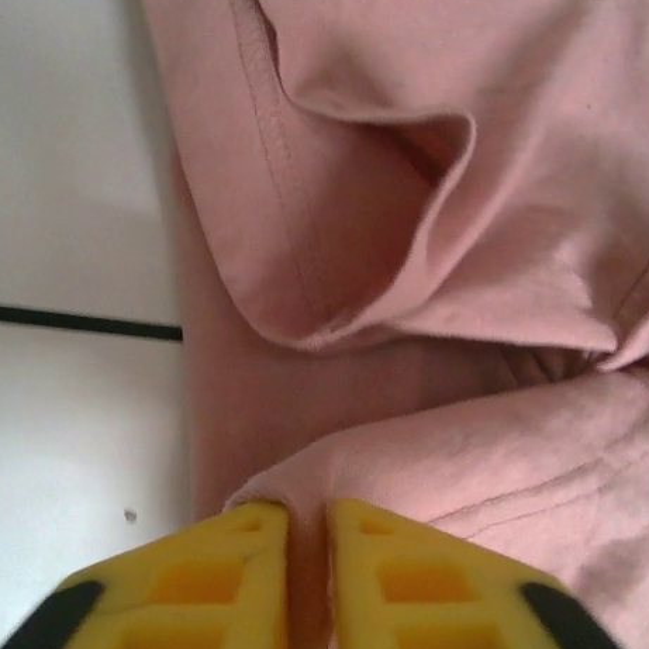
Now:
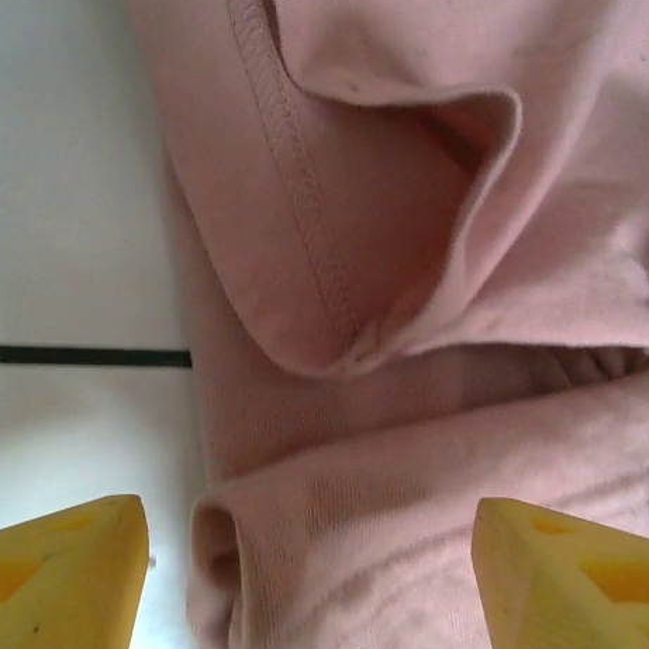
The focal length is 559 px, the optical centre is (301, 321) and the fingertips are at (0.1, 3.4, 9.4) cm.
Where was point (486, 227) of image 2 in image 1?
[446, 232]
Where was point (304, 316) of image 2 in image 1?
[286, 297]
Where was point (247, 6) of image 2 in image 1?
[252, 31]
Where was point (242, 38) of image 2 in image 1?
[247, 58]
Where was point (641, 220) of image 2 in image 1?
[582, 241]
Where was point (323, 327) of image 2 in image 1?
[301, 307]
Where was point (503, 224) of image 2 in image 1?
[461, 231]
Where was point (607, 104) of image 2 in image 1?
[555, 141]
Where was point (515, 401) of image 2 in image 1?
[470, 400]
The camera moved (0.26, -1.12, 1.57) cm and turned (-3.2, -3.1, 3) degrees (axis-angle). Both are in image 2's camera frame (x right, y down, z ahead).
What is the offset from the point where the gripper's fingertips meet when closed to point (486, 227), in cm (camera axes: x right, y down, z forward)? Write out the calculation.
Match in image 1: (446, 232)
Lens distortion: small
With the camera's turn undone = (446, 232) rotated by (3.2, 3.1, -3) degrees = (475, 190)
Parallax in y = 190 - 227 = -37 px
Pixels from centre = 190 - 321 = -131 px
Depth = (focal length * move down - pixels from centre * move ahead) / parallax = (559 * (-1.12) - (-131) * 1.57) / (-37) = (-626.08 - (-205.67)) / (-37) = -420.41 / (-37) = 11.4 cm
Right of the camera = (x - centre x) * depth / focal length = (486 - 301) * 11.4 / 559 = 3.8 cm
Down from the camera = (y - centre y) * depth / focal length = (227 - 321) * 11.4 / 559 = -1.9 cm
Offset = (right, down, depth) - fingertips = (3.8, -1.9, 11.4) - (0.1, 3.4, 9.4) = (3.7, -5.3, 2.0) cm
Would closing now pinch that exact spot? no
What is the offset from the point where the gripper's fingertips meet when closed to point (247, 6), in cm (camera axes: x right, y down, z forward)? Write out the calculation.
Match in image 1: (252, 31)
Lens distortion: small
With the camera's turn undone = (252, 31) rotated by (3.2, 3.1, -3) degrees = (265, -6)
Parallax in x = 265 - 247 = 18 px
Pixels from centre = 265 - 301 = -36 px
Depth = (focal length * move right - pixels from centre * move ahead) / parallax = (559 * 0.26 - (-36) * 1.57) / 18 = (145.34 - (-56.52)) / 18 = 201.86 / 18 = 11.2 cm
Right of the camera = (x - centre x) * depth / focal length = (247 - 301) * 11.2 / 559 = -1.1 cm
Down from the camera = (y - centre y) * depth / focal length = (6 - 321) * 11.2 / 559 = -6.3 cm
Offset = (right, down, depth) - fingertips = (-1.1, -6.3, 11.2) - (0.1, 3.4, 9.4) = (-1.2, -9.7, 1.8) cm
Would closing now pinch that exact spot? no
